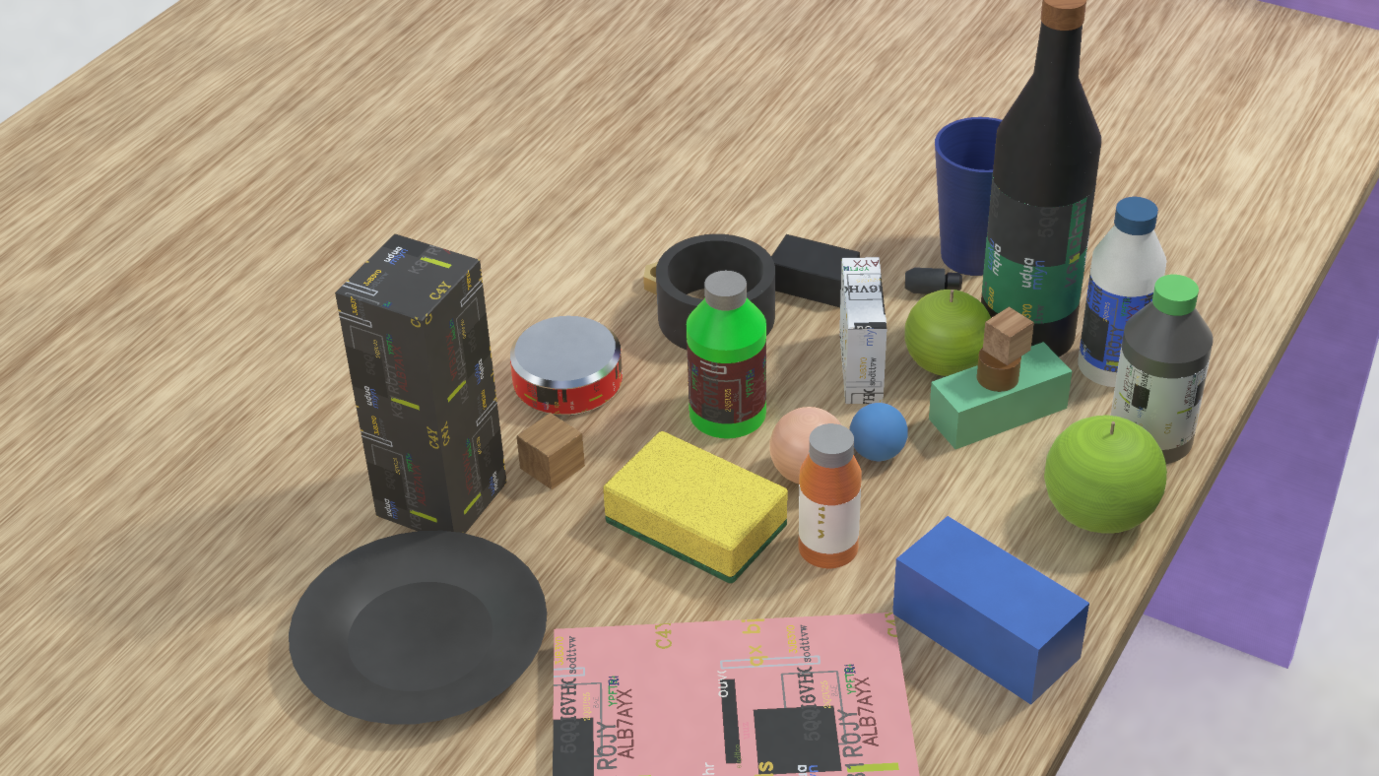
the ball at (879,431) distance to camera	1.43 m
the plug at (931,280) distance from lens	1.59 m
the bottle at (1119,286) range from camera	1.45 m
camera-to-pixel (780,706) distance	1.27 m
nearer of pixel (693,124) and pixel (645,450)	pixel (645,450)
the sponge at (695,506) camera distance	1.38 m
